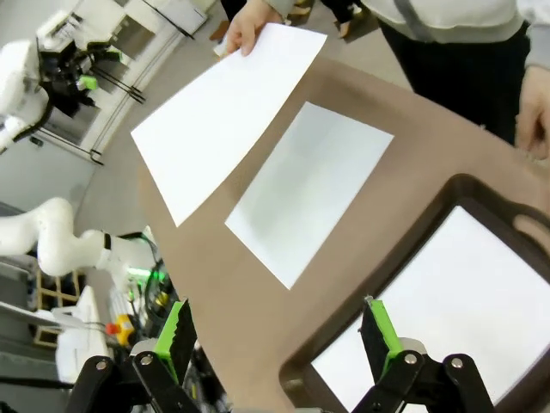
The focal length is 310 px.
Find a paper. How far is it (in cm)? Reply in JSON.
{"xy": [327, 154], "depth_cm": 52.0}
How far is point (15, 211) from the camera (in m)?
3.57
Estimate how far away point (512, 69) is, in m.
0.43
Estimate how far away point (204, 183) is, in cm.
38.8
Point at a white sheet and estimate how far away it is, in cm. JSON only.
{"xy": [467, 297], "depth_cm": 31.8}
